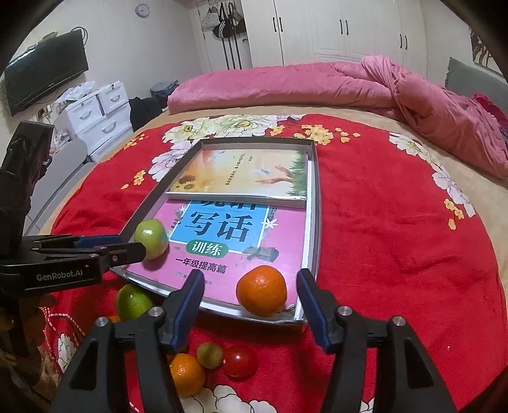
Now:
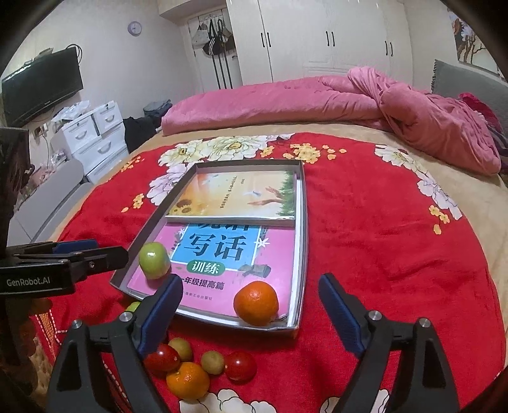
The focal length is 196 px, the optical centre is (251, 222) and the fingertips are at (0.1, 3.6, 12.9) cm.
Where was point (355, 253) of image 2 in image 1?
[369, 241]
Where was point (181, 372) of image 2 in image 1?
[174, 365]
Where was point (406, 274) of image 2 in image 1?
[421, 268]
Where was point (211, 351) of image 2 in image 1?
[209, 342]
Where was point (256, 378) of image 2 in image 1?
[257, 376]
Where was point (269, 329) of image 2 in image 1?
[275, 322]
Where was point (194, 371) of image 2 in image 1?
[189, 364]
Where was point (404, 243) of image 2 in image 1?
[419, 235]
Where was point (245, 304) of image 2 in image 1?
[250, 292]
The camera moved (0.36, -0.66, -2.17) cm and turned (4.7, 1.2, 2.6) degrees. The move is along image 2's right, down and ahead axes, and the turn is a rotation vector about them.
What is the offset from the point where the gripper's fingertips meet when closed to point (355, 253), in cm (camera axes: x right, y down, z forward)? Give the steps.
Same point in image 1: (369, 241)
Lens distortion: too large to triangulate
Depth ≈ 21.0 cm
Right of the camera ≈ 12.5 cm
Down from the camera ≈ 3.7 cm
From the fingertips = (right, down, depth) − fingertips = (12.5, 3.7, 21.0) − (0.1, 3.6, 12.9) = (12.4, 0.1, 8.1) cm
Between the fingers? no
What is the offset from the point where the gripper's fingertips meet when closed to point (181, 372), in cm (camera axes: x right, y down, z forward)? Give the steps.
Same point in image 1: (174, 365)
Lens distortion: too large to triangulate
Depth ≈ 12.6 cm
Right of the camera ≈ -6.3 cm
Down from the camera ≈ 13.3 cm
From the fingertips = (right, down, depth) − fingertips = (-6.3, 13.3, 12.6) − (0.1, 3.6, 12.9) = (-6.4, 9.7, -0.3) cm
Between the fingers? no
